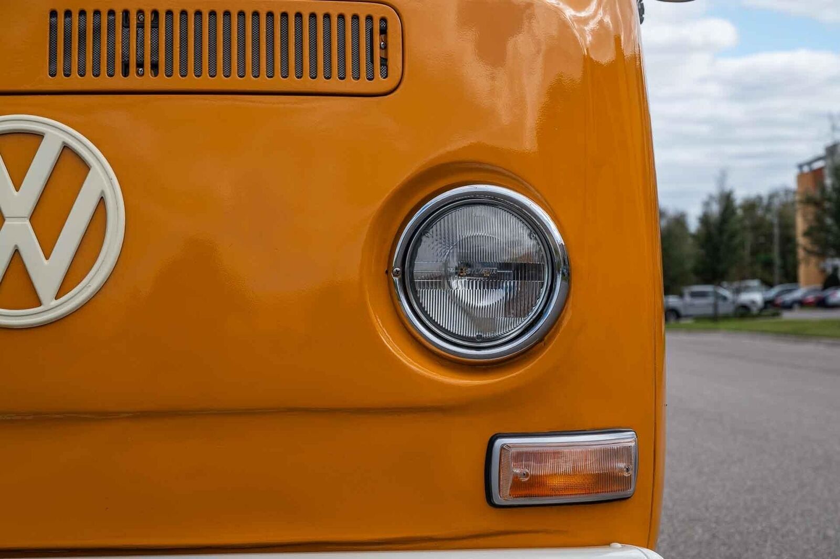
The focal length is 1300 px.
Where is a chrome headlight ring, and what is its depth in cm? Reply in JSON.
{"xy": [545, 303], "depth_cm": 149.9}
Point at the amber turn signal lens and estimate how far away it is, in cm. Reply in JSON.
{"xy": [562, 467], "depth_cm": 151.2}
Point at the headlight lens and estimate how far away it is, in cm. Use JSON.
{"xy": [481, 271], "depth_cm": 150.4}
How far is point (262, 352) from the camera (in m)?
1.472
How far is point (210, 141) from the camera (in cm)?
148.6
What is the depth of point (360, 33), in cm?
153.4
